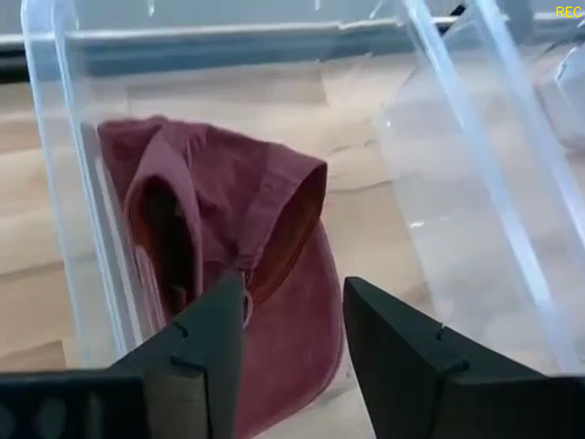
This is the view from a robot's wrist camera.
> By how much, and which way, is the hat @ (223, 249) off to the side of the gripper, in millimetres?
32 mm left or so.
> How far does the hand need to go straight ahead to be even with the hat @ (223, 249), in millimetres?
Approx. 98 mm.
